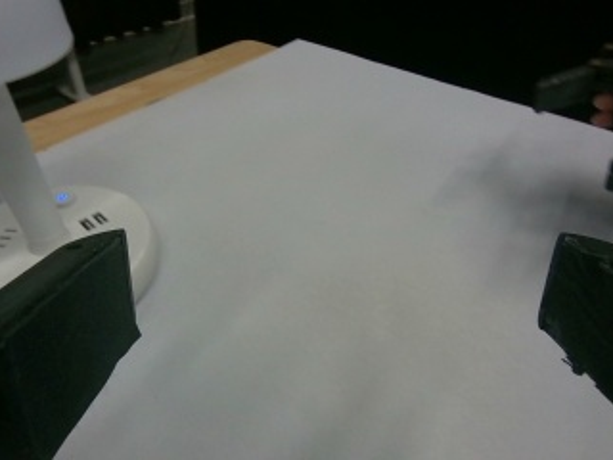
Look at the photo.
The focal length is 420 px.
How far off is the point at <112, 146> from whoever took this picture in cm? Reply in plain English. Measured from the camera, the point at <112, 146> is 37.3 cm away.
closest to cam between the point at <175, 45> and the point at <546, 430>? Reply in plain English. Of the point at <175, 45> and the point at <546, 430>, the shallower in depth is the point at <546, 430>.
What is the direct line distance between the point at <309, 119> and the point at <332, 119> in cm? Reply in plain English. The estimated distance from the point at <332, 119> to the point at <309, 119> is 2.5 cm.
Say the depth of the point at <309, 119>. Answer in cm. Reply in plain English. From where the picture was taken, the point at <309, 119> is about 43.7 cm away.
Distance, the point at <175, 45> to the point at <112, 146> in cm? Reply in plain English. The actual distance between the point at <175, 45> and the point at <112, 146> is close to 202.7 cm.
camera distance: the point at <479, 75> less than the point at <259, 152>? no
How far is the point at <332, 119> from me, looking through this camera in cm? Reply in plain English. The estimated depth of the point at <332, 119> from the camera is 44.1 cm.
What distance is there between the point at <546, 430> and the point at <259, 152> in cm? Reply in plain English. Measured in 3D, the distance from the point at <546, 430> to the point at <259, 152> is 29.6 cm.
